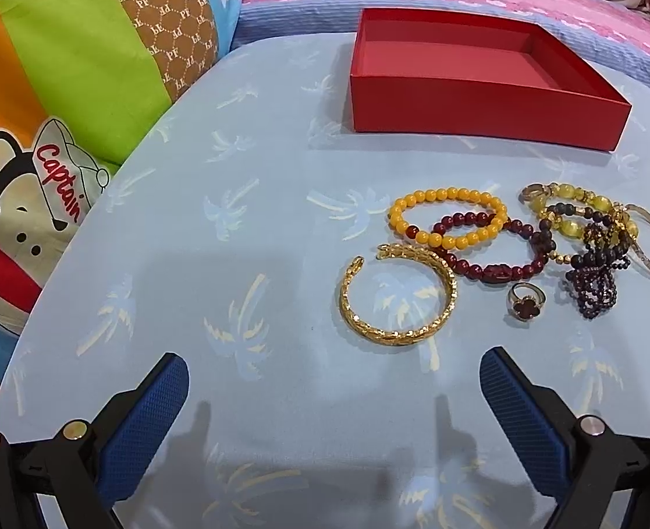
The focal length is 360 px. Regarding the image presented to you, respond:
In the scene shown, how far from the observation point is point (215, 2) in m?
0.387

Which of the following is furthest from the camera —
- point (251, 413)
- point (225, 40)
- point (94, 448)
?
point (225, 40)

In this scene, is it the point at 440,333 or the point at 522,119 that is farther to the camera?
the point at 522,119

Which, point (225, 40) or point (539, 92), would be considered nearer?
point (539, 92)

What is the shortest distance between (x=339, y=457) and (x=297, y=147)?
8.51 inches

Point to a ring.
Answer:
[525,303]

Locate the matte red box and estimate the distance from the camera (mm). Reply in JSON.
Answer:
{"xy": [482, 102], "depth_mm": 227}

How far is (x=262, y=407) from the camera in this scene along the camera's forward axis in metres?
0.151

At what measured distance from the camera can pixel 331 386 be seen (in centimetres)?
15.5

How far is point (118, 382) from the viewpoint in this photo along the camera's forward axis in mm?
161

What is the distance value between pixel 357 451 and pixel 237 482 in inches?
2.11

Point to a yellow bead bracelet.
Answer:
(447, 219)

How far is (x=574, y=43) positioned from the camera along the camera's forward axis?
0.388 m

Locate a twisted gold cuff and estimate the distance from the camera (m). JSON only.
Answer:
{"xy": [397, 297], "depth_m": 0.180}

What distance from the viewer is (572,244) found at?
0.608 ft

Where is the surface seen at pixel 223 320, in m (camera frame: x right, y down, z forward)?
(-0.053, 0.030, 0.180)

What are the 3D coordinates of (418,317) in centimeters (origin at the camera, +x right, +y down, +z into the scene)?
(4.6, 2.6, 17.2)

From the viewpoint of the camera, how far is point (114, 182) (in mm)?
267

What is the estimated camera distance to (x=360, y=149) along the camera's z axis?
0.256 meters

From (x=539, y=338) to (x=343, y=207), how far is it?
0.138 m

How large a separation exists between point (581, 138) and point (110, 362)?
0.375 metres
